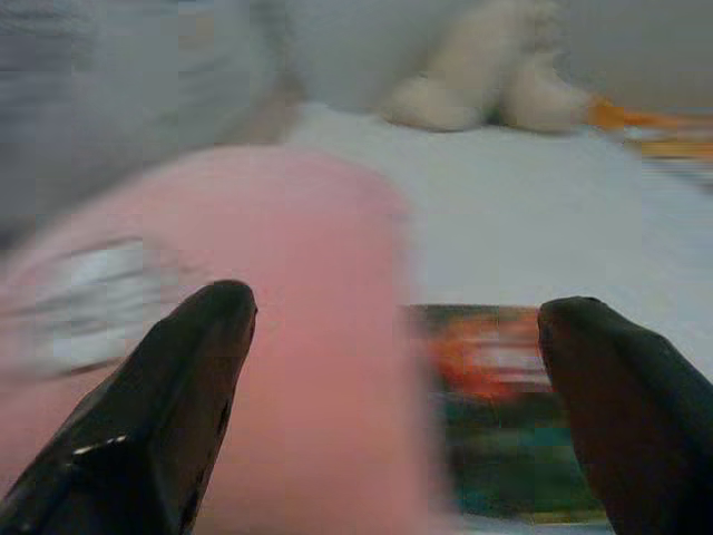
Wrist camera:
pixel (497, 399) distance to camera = 32 cm
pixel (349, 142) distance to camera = 90 cm
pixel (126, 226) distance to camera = 26 cm
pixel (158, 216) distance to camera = 27 cm
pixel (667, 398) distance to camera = 6 cm
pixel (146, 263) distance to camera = 23 cm
